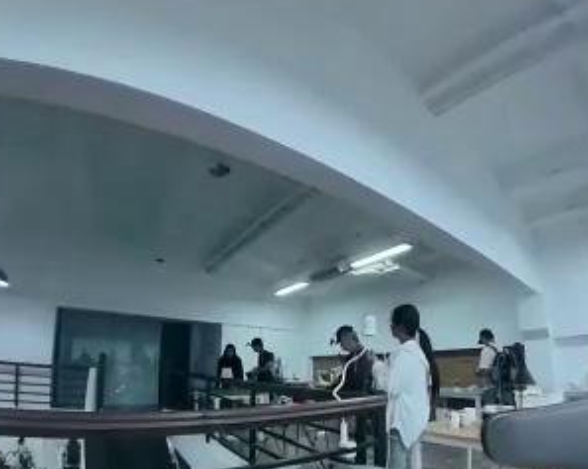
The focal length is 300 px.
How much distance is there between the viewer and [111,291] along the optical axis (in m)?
5.699

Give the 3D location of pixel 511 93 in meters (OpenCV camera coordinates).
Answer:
(2.060, -1.522, 2.551)

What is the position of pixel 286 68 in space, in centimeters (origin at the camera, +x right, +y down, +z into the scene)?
(-5.8, -97.9, 175.6)

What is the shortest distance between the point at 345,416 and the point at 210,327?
538.7 centimetres

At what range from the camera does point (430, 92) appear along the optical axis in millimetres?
2634

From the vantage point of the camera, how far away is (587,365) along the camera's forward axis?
272.7 cm

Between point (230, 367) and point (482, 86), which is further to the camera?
point (230, 367)

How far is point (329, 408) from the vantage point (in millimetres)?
1183

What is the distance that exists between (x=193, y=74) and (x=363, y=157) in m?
1.048

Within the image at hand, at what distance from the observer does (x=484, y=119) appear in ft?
9.514

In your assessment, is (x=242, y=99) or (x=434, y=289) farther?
(x=434, y=289)

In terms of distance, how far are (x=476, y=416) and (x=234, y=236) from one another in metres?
4.956

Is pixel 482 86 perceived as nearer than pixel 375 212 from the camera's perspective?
No

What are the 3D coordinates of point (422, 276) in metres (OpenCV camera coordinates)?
(2.405, 0.705, 5.286)

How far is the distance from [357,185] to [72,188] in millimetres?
4347

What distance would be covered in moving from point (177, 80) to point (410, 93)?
2.131m

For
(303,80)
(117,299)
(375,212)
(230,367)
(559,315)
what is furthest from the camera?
(117,299)

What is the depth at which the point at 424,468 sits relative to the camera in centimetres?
241.2

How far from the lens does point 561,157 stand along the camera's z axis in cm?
294.9

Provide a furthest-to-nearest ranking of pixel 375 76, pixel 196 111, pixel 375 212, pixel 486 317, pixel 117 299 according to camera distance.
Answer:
pixel 117 299 → pixel 486 317 → pixel 375 76 → pixel 375 212 → pixel 196 111

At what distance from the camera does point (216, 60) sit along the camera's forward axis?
147.7cm

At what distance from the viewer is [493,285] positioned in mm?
4322

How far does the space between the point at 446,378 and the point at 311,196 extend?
3.772 meters
